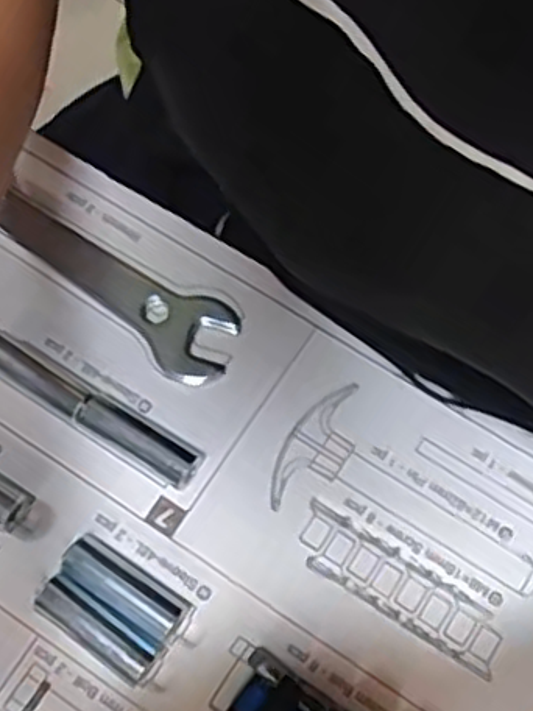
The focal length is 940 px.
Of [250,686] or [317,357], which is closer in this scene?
[250,686]

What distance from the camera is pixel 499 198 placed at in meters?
0.211

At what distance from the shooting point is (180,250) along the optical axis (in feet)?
1.294

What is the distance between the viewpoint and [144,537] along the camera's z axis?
1.159ft

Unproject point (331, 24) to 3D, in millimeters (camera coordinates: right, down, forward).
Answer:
(15, -79, 226)

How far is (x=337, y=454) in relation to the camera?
36.3cm

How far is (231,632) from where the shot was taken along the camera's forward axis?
0.342 m

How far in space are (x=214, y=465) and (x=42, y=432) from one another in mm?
67

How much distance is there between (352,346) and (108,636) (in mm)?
144

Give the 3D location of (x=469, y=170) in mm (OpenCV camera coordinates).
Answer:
(46, -41, 213)

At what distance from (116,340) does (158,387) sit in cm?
2.7

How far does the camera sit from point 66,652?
0.339 m

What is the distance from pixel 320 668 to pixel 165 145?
23.3cm

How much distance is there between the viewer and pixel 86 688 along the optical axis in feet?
1.100

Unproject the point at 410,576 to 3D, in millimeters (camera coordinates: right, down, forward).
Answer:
(54, 82, 347)

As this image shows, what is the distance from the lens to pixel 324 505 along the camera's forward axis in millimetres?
357

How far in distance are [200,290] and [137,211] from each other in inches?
1.83

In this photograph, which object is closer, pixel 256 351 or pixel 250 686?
pixel 250 686

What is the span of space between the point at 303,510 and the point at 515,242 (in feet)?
0.560

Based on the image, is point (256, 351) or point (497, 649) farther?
point (256, 351)

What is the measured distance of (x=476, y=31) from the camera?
204 millimetres
